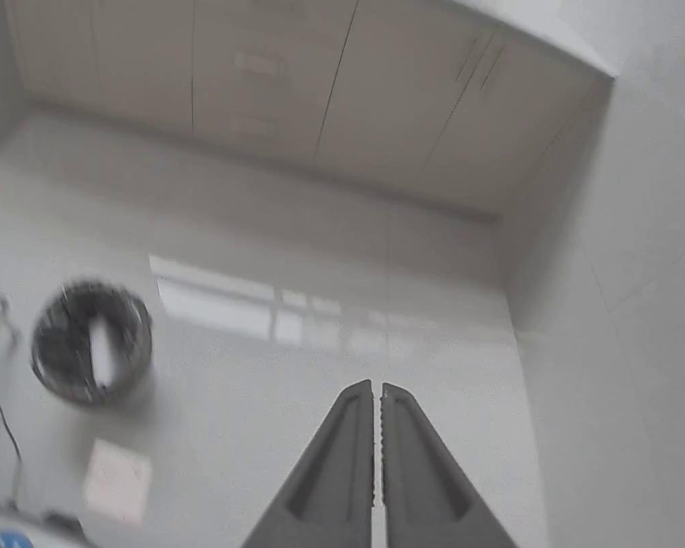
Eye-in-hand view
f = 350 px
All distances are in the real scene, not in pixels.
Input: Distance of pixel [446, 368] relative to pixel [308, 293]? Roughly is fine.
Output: 47 cm
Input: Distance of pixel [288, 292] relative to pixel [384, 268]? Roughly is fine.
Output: 34 cm
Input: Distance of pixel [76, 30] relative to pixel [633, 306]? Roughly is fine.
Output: 179 cm
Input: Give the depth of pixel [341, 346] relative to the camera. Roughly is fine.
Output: 100 cm
